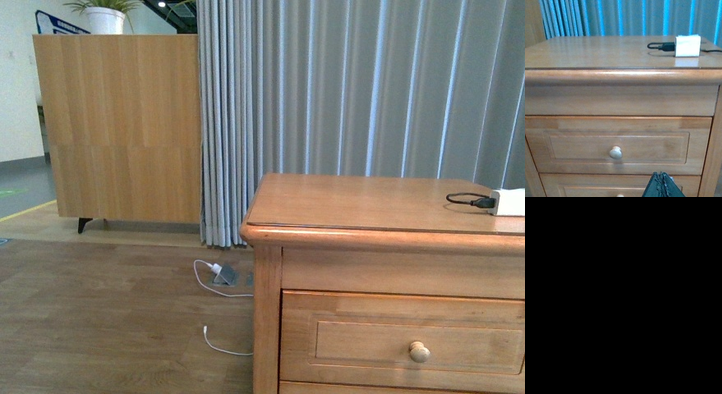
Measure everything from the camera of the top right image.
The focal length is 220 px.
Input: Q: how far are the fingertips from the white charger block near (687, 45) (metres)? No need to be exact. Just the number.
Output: 0.37
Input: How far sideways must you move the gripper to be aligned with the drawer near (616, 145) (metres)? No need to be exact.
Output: left: 0.05
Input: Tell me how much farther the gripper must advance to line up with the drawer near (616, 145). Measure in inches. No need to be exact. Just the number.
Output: 11
